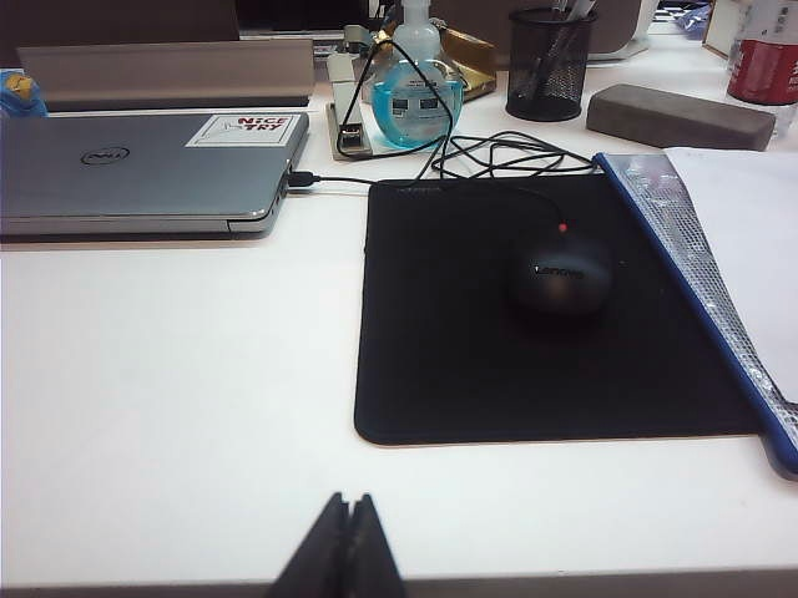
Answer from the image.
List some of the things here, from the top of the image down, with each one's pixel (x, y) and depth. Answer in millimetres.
- black mesh pen holder: [549, 54], 583 mm
- red and white can: [763, 72], 523 mm
- blue hand sanitizer bottle: [407, 111], 532 mm
- gray whiteboard eraser: [642, 115], 543 mm
- gray laptop: [196, 175], 460 mm
- blue clipboard: [650, 185], 432 mm
- white paper sheet: [746, 203], 404 mm
- black computer mouse: [557, 273], 320 mm
- black mouse pad: [444, 355], 305 mm

